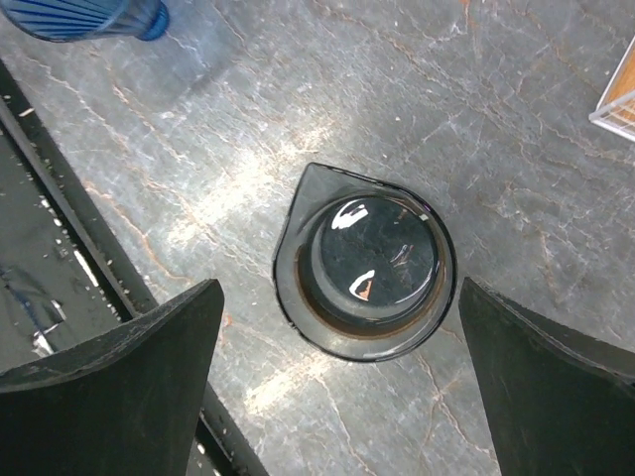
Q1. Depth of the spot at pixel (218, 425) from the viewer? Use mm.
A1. ~327 mm

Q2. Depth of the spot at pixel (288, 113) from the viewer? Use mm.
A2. ~299 mm

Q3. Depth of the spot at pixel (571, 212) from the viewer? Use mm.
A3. ~266 mm

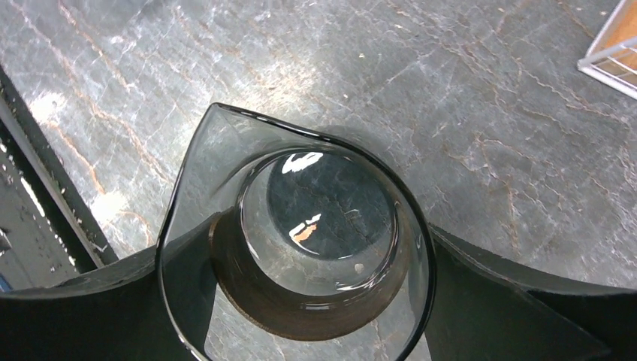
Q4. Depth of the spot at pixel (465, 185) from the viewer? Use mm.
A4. ~198 mm

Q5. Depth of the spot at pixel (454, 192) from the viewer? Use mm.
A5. ~199 mm

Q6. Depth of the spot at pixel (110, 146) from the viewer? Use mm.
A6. ~226 mm

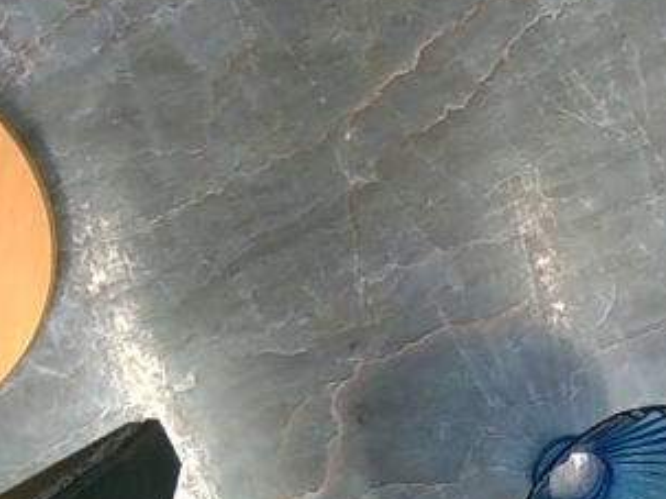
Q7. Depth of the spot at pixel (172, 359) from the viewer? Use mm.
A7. ~336 mm

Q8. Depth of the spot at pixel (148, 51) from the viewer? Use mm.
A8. ~326 mm

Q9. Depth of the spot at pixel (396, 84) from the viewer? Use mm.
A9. ~337 mm

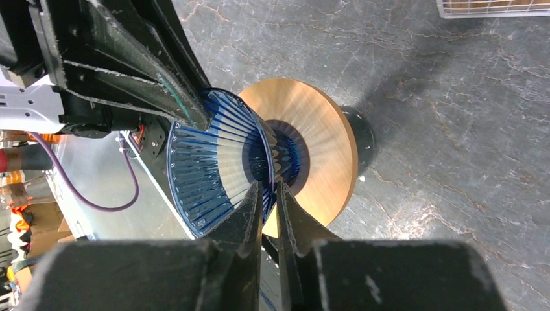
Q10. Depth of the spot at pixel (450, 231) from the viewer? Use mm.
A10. ~272 mm

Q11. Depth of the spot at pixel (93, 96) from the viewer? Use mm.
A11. ~162 mm

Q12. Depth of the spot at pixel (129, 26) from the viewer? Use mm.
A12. ~128 mm

